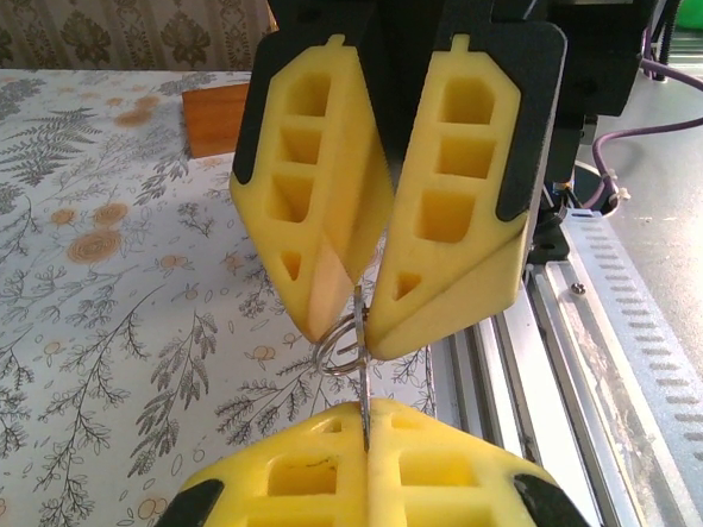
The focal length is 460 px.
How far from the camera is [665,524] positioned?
21.9 cm

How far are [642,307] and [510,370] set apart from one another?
0.113 meters

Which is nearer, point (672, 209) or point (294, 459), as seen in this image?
point (294, 459)

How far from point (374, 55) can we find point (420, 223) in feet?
0.156

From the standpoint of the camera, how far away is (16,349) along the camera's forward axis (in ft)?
0.966

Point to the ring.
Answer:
[336,349]

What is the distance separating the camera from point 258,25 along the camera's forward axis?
24.49 inches

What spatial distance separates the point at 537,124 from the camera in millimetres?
85

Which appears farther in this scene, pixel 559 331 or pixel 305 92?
pixel 559 331

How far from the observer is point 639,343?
0.294 metres

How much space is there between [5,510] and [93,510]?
4.2 centimetres

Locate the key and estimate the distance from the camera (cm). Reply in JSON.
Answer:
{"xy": [364, 401], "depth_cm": 8.8}

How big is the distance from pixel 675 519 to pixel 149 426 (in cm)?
27.2

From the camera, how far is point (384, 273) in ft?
0.298

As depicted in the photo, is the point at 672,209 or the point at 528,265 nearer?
the point at 528,265

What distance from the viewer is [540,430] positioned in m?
0.255

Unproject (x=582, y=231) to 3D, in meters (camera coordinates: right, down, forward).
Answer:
(0.189, -0.026, 0.374)

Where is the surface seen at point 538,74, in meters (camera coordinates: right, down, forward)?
(0.036, -0.036, 0.087)

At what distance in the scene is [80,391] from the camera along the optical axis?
272 mm
